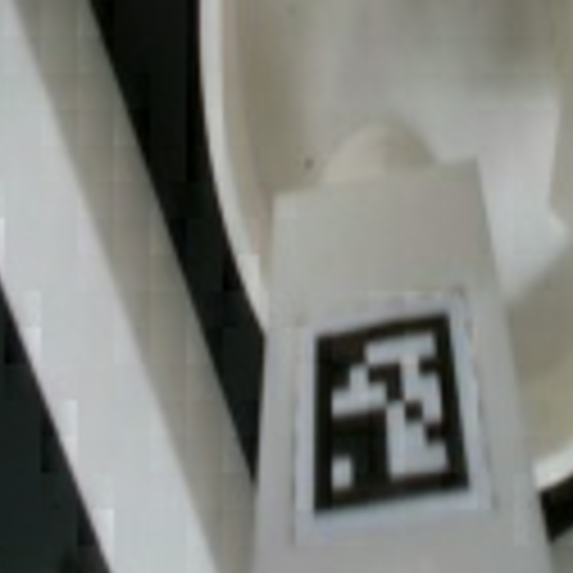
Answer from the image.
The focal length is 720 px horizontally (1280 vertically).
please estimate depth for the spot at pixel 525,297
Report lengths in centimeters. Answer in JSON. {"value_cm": 15.4}
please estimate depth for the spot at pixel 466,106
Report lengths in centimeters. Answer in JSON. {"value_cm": 14.8}
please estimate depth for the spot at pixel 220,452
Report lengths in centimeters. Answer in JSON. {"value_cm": 16.9}
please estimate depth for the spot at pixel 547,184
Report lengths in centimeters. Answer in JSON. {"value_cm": 14.9}
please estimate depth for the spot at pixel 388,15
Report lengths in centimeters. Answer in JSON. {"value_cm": 14.6}
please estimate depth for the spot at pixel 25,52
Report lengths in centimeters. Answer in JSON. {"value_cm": 13.6}
